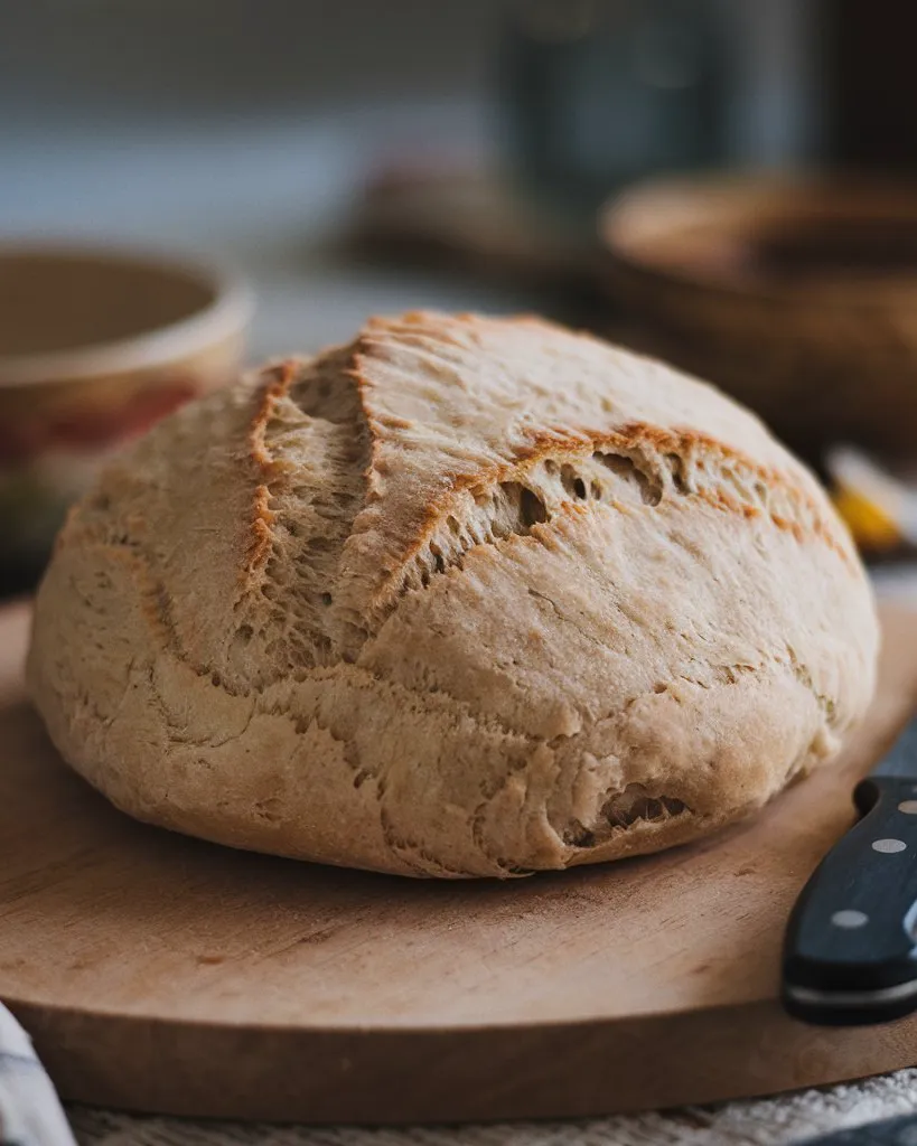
Question: How far apart, point to point, are the round bread loaf at pixel [452, 611] and the crack in bread crust at pixel [598, 481]? (in millimeters) Format: JSON
Answer: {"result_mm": 59}

Question: How far away does the crack in bread crust at pixel [598, 481] sit from the point where this was shot? (in millimeters) Format: JSON
Answer: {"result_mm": 580}

Question: How far is the round bread loaf at pixel [452, 611] from me, looking through this camera? (in millimeters) Format: JSON
Answer: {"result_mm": 545}

Question: Measure the straight-line distance from pixel [138, 967] to pixel [526, 489]. (in millimeters) Format: JSON
Answer: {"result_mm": 148}

Question: How far does pixel [461, 495] lie from the point of view of this shot? (in millimeters) Format: JSON
Answer: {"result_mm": 561}

Question: Can you tell how far pixel [203, 444] is from the camera? (in millimeters) Format: JSON
Answer: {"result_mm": 602}

